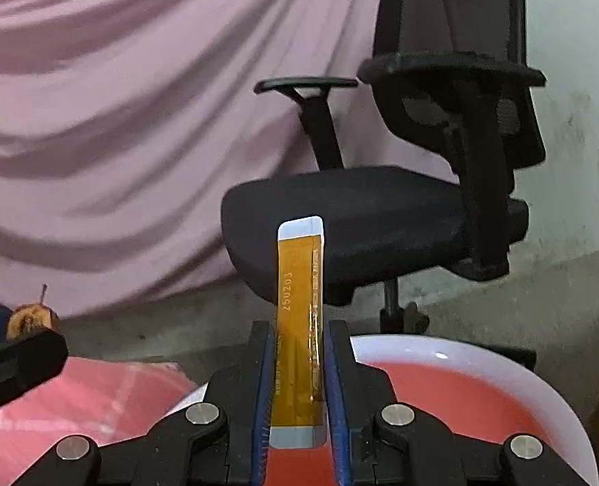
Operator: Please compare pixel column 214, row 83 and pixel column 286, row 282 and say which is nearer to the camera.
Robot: Looks like pixel column 286, row 282.
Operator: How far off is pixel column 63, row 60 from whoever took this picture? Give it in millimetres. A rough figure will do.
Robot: Estimated at 860 mm.
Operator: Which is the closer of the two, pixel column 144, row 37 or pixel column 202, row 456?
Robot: Pixel column 202, row 456.
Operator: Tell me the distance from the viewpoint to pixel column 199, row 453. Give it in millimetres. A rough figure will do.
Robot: It's roughly 72 mm from the lens.
